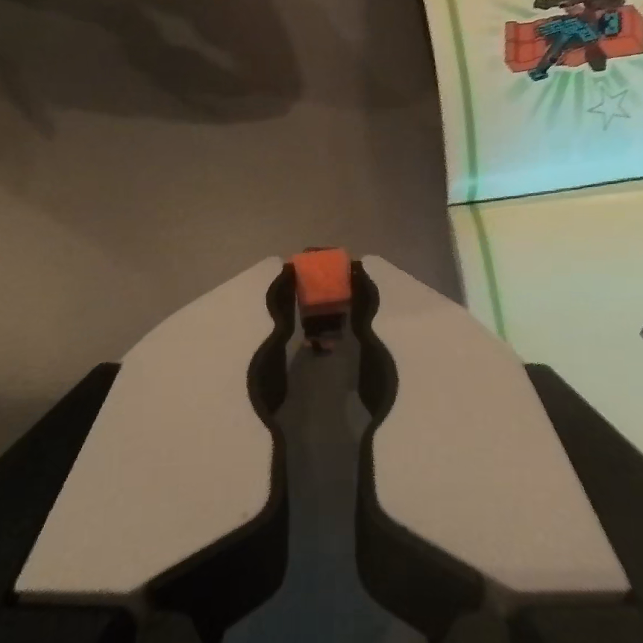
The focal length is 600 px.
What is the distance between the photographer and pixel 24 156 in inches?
7.56

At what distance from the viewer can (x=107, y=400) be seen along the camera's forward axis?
0.088 m

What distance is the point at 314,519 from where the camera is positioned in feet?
0.529

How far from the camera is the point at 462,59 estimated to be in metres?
0.162

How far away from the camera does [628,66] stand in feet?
0.523

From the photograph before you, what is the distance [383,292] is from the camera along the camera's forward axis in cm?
11.3

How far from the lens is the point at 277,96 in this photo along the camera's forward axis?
19.1cm

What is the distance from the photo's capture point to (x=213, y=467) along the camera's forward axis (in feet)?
0.256

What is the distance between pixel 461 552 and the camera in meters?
0.068
